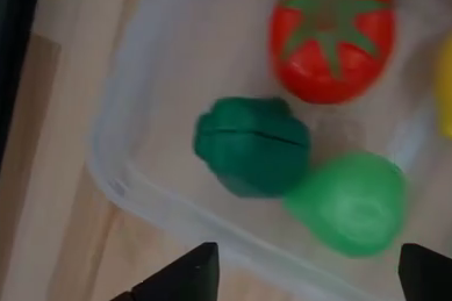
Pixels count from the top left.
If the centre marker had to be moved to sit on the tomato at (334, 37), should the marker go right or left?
right
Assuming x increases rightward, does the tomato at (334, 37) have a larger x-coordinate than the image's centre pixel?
yes
